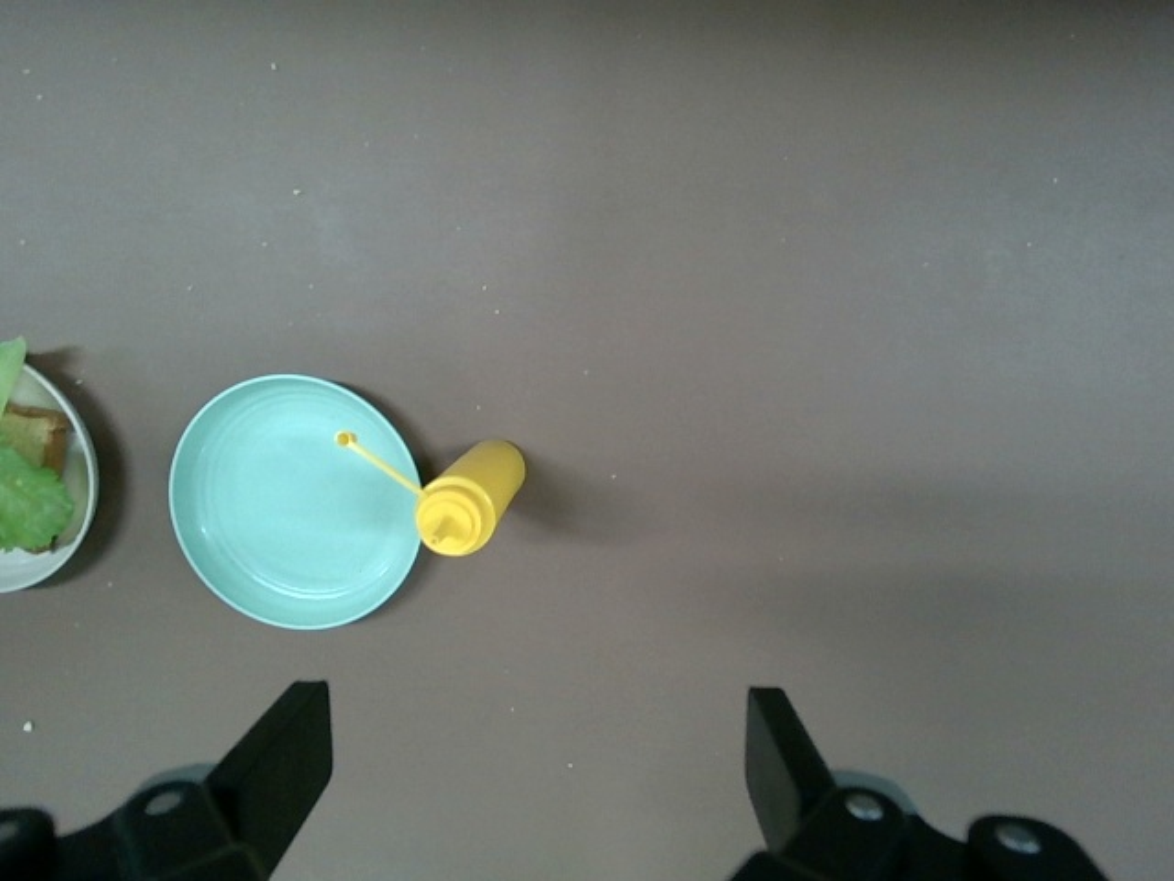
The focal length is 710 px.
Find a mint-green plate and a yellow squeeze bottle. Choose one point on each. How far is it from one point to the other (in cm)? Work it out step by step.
Mint-green plate: pixel (290, 527), depth ≈ 55.9 cm
Yellow squeeze bottle: pixel (463, 505), depth ≈ 40.0 cm
Difference across the image ≈ 16.9 cm
Depth difference = 55.9 − 40.0 = 15.9 cm
Total distance = √(difference across the image² + depth difference²) = √(16.9² + 15.9²) = 23.2 cm
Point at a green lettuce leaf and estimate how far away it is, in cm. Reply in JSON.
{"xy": [33, 496], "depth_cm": 53.2}
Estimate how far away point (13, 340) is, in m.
0.522
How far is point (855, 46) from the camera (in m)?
0.484
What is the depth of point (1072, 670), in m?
0.546
